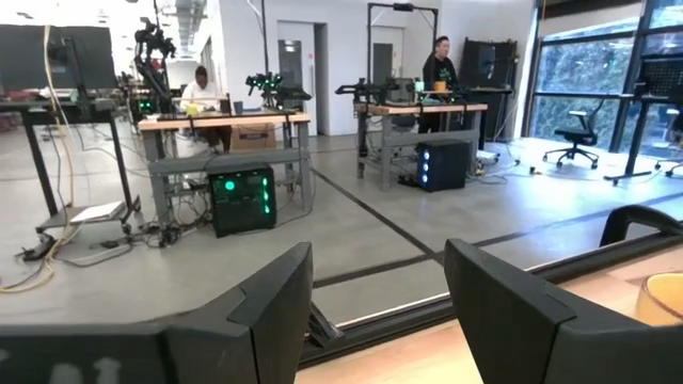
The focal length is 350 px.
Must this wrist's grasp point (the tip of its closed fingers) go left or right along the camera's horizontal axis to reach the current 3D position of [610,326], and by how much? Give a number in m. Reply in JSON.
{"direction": "right", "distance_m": 0.033}

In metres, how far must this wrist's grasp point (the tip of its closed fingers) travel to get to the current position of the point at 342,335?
0.26

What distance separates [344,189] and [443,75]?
1909 mm

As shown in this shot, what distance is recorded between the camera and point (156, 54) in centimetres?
305.1

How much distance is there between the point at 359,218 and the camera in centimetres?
288.4

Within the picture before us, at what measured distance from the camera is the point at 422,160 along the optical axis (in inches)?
138.86

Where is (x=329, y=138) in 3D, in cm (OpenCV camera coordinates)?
(-27.5, -98.5, 598.5)

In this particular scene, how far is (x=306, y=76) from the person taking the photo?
587.3 cm

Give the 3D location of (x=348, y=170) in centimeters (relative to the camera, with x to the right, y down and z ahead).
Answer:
(4.1, -31.3, 433.9)

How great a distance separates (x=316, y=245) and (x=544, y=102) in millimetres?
4772

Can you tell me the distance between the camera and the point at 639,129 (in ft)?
12.52

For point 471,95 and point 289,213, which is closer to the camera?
point 289,213

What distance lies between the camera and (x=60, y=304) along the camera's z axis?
176.0 cm

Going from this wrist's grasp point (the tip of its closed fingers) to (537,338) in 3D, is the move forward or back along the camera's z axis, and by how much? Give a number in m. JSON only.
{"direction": "back", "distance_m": 0.047}

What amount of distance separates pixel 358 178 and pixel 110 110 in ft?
7.98

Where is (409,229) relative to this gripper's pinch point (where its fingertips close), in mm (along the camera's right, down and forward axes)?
(485, 249, 2567)

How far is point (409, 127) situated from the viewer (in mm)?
3758

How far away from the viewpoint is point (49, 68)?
220.6cm

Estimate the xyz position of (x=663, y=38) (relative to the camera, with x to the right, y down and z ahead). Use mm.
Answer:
(3842, -1888, 4145)

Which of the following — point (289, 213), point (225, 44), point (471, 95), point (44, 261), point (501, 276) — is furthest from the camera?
point (225, 44)

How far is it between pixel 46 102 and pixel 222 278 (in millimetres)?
1608

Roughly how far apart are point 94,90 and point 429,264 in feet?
8.16

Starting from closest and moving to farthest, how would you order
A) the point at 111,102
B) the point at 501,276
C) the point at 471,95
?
the point at 501,276 → the point at 111,102 → the point at 471,95

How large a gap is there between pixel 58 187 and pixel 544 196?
4468 mm

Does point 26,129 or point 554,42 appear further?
point 554,42

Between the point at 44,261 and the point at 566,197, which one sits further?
the point at 566,197

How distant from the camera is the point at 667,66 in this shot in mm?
3285
